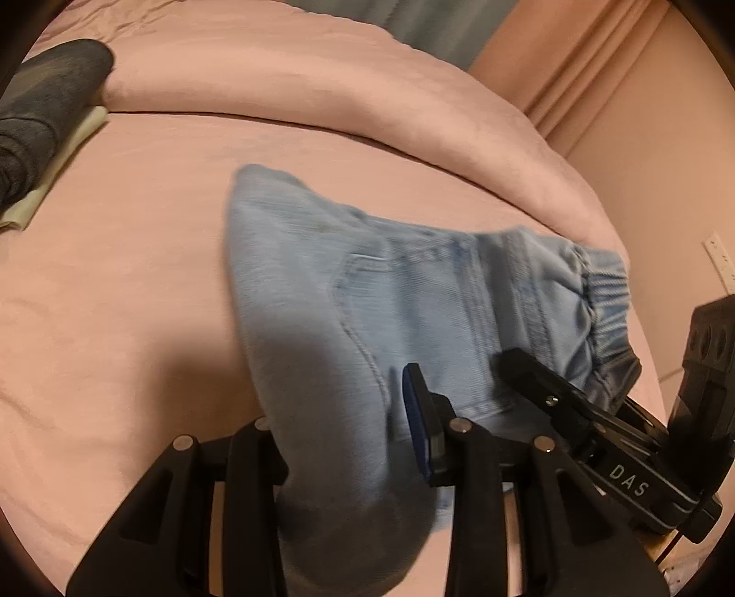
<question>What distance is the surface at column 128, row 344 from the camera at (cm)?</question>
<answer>10.6 cm.</answer>
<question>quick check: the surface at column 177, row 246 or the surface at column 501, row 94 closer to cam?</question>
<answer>The surface at column 177, row 246.</answer>
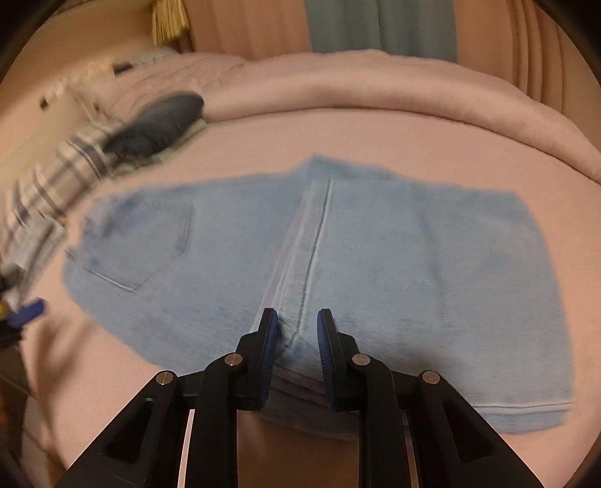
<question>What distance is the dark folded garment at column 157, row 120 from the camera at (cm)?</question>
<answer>37.3 cm.</answer>
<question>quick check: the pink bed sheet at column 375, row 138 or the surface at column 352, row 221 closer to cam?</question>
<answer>The surface at column 352, row 221.</answer>
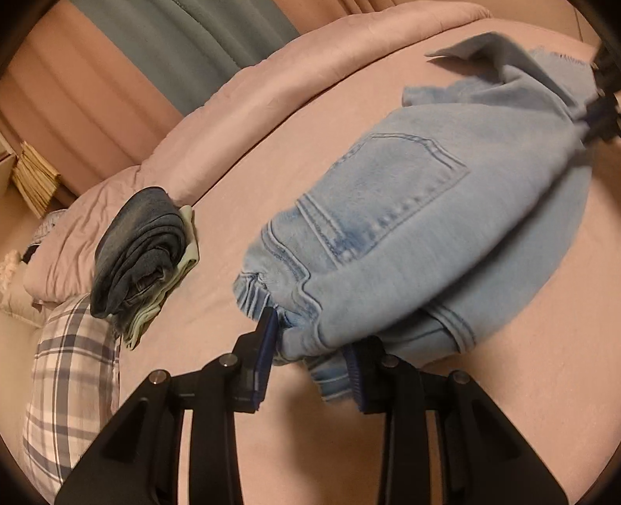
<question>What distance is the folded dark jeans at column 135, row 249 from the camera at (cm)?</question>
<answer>26.6 cm.</answer>
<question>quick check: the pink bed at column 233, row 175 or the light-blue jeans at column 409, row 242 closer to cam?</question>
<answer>The light-blue jeans.</answer>
